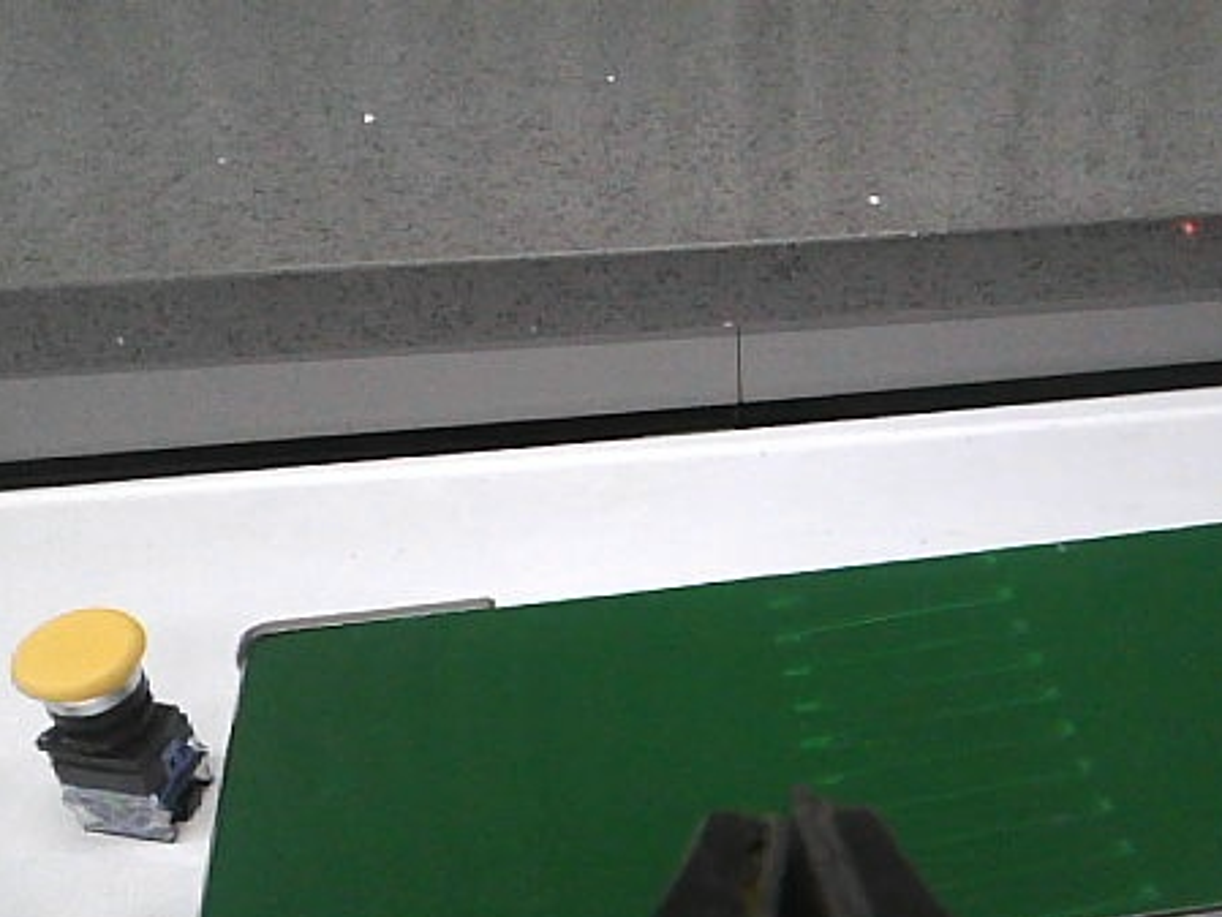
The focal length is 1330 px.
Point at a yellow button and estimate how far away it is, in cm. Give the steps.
Pixel: (85, 654)
Opposite edges: (14, 655), (142, 655)
Apparent size = 142 − 14 = 128 px
Actual size ≈ 3.7 cm
Distance from the camera = focal length × actual size ÷ apparent size = 1330 × 3.7 ÷ 128 = 38.4 cm
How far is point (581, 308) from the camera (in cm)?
57.5
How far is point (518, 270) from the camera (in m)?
0.557
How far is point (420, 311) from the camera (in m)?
0.566
